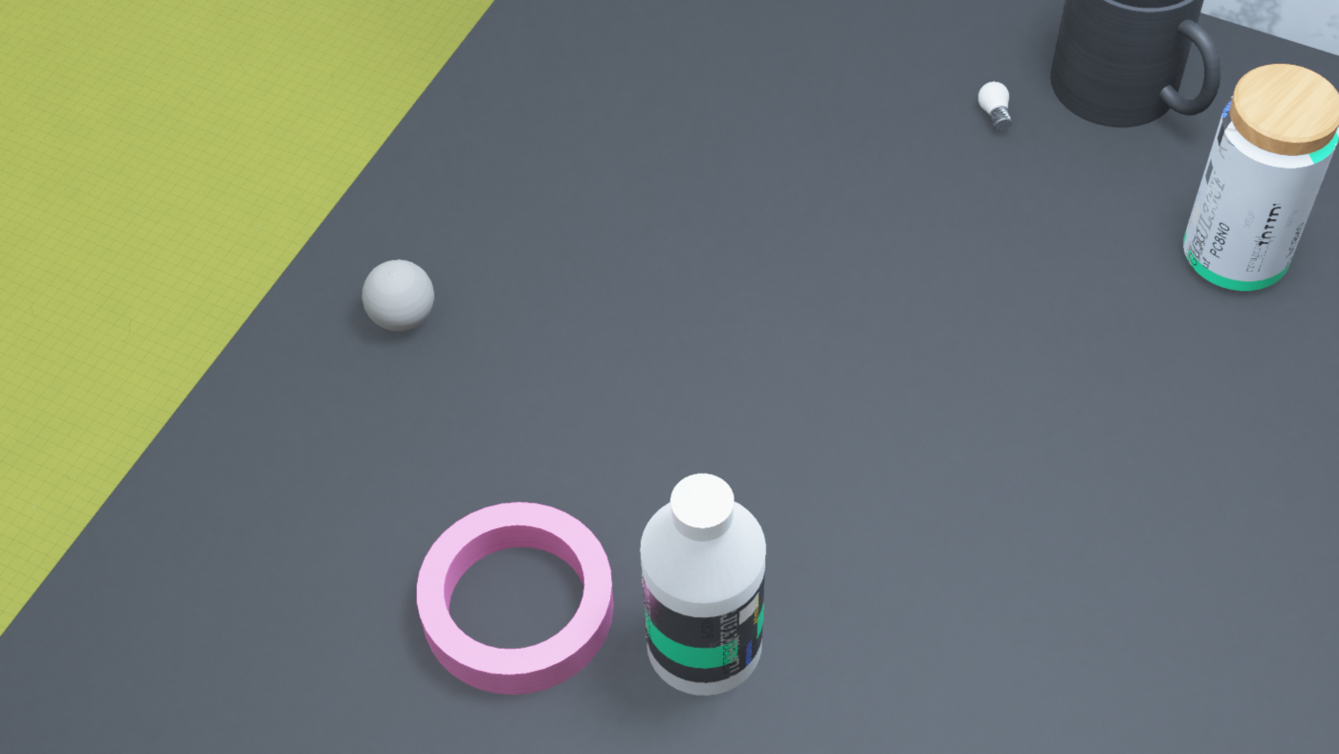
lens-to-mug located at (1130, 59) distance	119 centimeters
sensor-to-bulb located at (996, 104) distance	123 centimeters
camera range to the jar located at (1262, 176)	107 centimeters
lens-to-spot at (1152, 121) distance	124 centimeters
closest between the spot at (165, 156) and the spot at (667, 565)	The spot at (667, 565)
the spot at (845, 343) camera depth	114 centimeters
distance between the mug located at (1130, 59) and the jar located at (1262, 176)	15 centimeters
